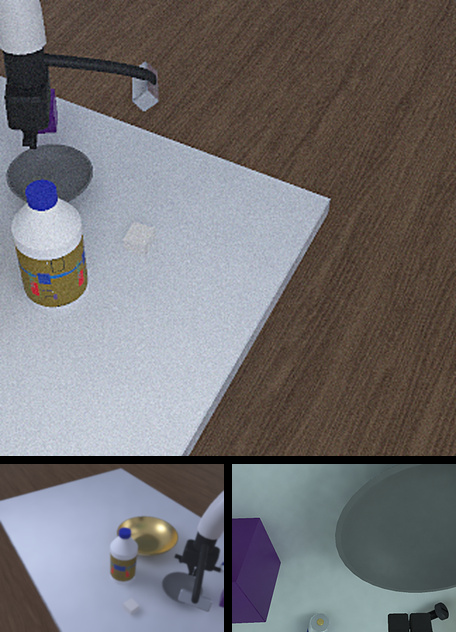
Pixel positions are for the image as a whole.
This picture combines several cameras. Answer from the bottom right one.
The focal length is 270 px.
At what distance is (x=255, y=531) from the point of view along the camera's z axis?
15.6cm

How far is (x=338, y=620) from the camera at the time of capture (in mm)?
263

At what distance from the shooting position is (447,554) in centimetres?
17.0

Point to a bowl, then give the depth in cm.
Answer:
(434, 523), 15.3 cm

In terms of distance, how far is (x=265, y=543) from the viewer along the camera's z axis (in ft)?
0.556

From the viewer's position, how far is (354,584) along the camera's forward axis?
21.4 cm

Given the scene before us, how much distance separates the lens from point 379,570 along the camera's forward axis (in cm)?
17.2

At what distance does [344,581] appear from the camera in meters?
0.211

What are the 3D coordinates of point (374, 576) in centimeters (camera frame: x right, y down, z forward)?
(1.9, 1.9, 17.0)

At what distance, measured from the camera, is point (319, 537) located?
0.572 ft

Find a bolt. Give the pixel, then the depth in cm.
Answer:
(439, 612), 22.2 cm
